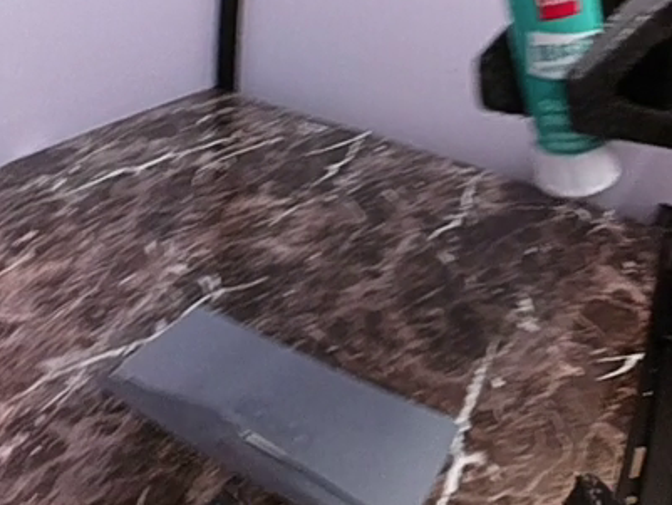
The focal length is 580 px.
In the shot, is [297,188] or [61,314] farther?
[297,188]

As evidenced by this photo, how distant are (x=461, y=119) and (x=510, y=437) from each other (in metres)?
0.534

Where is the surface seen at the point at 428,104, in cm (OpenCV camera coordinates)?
(13.1, -21.2, 80.2)

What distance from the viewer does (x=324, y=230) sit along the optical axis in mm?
558

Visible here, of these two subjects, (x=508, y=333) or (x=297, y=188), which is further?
(x=297, y=188)

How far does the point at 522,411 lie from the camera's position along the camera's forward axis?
14.71 inches

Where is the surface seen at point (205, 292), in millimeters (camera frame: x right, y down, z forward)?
(-107, 33, 462)

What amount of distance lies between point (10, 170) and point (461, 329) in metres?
0.542

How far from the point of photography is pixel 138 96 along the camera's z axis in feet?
2.694

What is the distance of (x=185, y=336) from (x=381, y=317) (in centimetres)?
15.3

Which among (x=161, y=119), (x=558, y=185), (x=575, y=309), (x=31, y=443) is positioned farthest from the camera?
(x=161, y=119)

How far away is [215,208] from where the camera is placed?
0.577m

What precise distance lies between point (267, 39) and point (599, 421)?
2.567 ft

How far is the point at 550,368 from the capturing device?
0.412 m

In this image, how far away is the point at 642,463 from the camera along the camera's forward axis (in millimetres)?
335

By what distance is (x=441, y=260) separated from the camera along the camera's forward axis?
1.736ft

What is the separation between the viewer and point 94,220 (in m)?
0.539

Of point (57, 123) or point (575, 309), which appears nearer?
point (575, 309)

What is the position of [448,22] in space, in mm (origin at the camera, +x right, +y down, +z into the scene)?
(150, -312, 730)

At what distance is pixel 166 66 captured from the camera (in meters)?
0.846

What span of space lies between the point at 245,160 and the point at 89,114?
0.876 feet

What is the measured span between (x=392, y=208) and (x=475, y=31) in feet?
0.982

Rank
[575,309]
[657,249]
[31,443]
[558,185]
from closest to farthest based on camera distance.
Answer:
1. [558,185]
2. [31,443]
3. [575,309]
4. [657,249]
